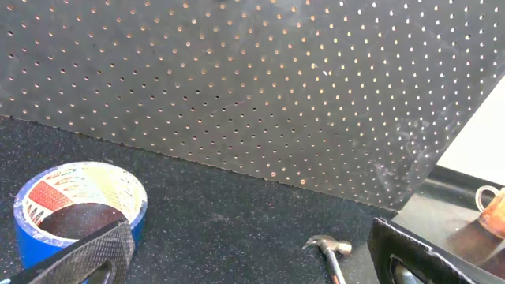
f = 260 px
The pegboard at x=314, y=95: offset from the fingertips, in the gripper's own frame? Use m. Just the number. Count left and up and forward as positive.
(-0.078, -0.031, 0.259)
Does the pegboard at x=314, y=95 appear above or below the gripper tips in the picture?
Above
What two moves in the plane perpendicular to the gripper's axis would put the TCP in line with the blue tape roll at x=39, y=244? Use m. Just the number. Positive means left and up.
(0.141, -0.065)
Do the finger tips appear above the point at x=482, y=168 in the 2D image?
No
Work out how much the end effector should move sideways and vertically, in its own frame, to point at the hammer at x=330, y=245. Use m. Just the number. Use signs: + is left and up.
(-0.092, -0.181)
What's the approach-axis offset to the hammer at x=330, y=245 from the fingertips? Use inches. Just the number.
5.6
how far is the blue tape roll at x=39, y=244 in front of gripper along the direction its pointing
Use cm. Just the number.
4.2
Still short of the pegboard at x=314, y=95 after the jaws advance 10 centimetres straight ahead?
Yes
